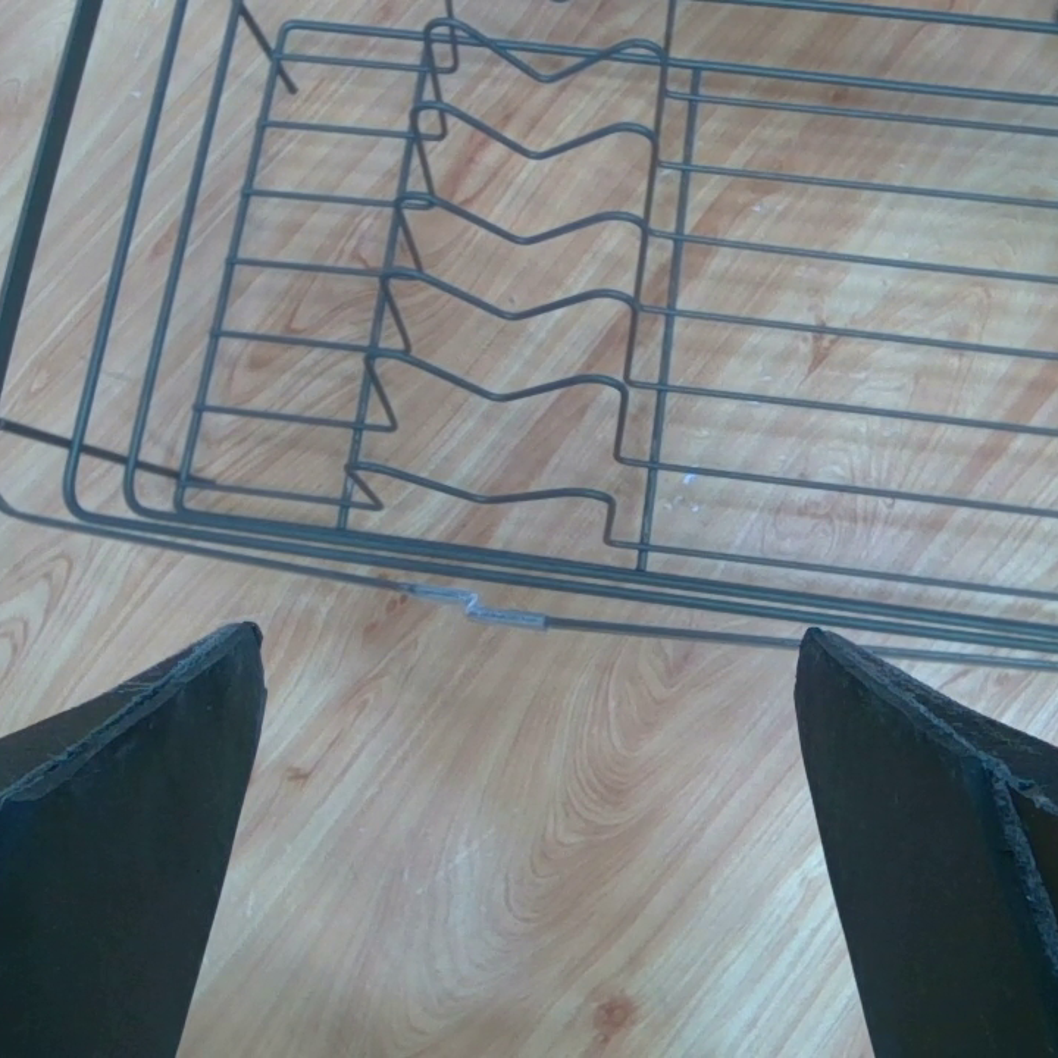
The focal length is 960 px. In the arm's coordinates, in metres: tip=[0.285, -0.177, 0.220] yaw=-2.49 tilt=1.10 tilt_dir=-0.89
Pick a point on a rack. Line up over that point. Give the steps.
Rack: at (667, 318)
Going straight down, the gripper lands at: (567, 717)
Gap right in the image ≈ 0.040 m
Gap up in the image ≈ 0.156 m
Image right, in the arm's axes = (cos(yaw), sin(yaw)) = (cos(-2.49), sin(-2.49)) = (-0.795, -0.606)
Image up, in the arm's axes = (-sin(yaw), cos(yaw)) = (0.606, -0.795)
Move = gap right * image right + gap up * image up = 0.040 * (-0.795, -0.606) + 0.156 * (0.606, -0.795) = (0.063, -0.148) m
Goal = tip + move = (0.285, -0.177) + (0.063, -0.148) = (0.348, -0.325) m
Length of the move = sqrt(0.063^2 + (-0.148)^2) = 0.161 m
Lined up before moving (within 0.02 m)? 0.161 >= 0.02, so no
